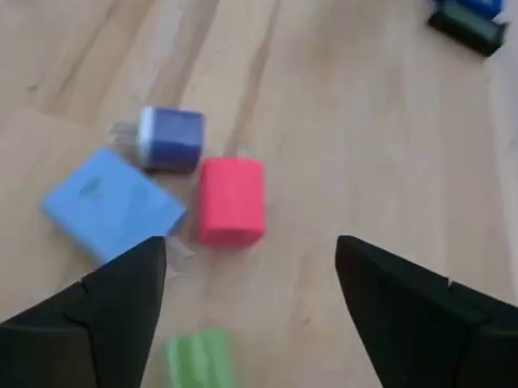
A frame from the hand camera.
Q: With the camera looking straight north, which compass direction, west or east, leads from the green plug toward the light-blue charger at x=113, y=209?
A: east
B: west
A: B
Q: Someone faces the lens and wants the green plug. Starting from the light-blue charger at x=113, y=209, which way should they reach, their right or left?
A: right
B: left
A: B
